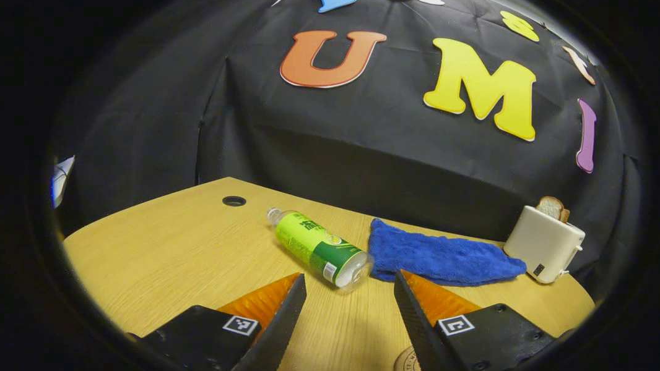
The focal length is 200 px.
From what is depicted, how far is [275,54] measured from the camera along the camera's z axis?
472 mm

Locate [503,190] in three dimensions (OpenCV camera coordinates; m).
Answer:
(0.417, 0.009, 0.344)

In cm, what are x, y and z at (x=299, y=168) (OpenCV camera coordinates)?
(-7.8, -4.9, 49.7)

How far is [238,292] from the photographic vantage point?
6.25 inches

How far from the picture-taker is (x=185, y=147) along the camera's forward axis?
1.663 ft

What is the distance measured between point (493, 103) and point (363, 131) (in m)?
0.351

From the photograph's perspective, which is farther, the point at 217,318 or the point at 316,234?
the point at 316,234

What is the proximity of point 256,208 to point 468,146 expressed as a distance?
0.493 metres

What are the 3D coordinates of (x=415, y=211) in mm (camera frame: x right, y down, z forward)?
(202, 71, 435)

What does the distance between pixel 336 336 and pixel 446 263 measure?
0.209 m

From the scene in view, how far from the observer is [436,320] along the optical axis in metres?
0.061

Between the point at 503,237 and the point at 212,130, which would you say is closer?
the point at 503,237

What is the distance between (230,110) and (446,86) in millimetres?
617

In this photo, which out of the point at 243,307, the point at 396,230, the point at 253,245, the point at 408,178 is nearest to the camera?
the point at 243,307

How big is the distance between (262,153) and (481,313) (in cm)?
56.2

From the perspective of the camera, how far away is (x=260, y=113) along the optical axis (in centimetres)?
49.6

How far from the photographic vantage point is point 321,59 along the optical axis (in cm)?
44.4

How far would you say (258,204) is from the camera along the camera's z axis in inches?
16.15

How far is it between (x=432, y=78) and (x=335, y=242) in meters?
0.469

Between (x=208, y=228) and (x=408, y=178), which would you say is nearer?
(x=208, y=228)

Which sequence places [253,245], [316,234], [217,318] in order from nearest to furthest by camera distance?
[217,318], [316,234], [253,245]

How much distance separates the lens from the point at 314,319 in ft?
0.476

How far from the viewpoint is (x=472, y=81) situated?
1.082ft
